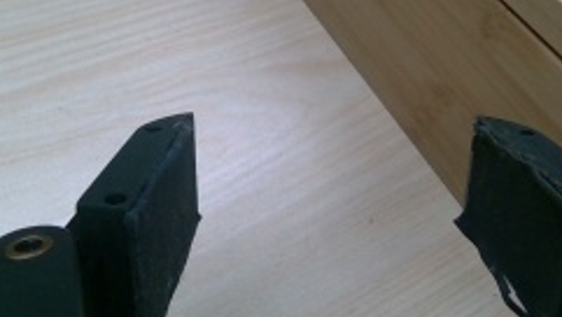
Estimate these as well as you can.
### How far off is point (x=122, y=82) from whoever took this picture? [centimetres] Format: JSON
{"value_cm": 20.0}

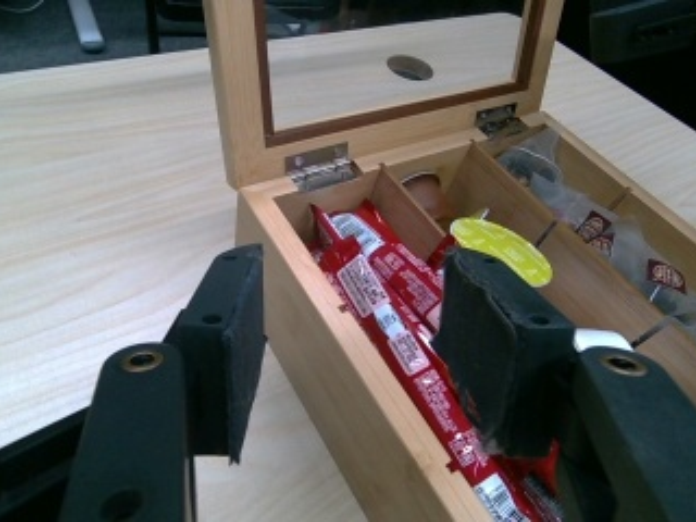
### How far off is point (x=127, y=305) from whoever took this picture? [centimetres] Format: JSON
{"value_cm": 25.2}

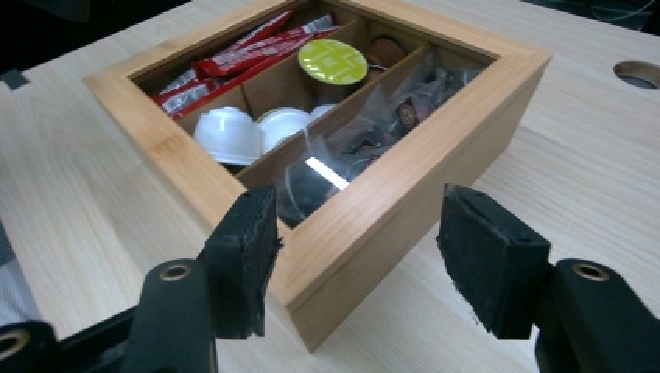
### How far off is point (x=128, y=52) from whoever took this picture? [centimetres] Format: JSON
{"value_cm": 43.2}

